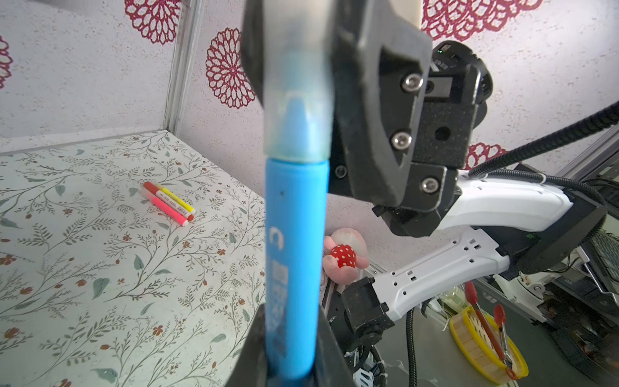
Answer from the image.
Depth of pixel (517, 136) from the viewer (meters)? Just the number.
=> 0.497
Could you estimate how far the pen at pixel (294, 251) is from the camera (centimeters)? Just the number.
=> 5.5
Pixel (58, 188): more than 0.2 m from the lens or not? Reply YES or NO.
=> YES
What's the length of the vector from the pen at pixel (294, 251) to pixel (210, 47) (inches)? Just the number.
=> 31.2
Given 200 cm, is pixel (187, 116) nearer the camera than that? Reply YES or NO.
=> YES
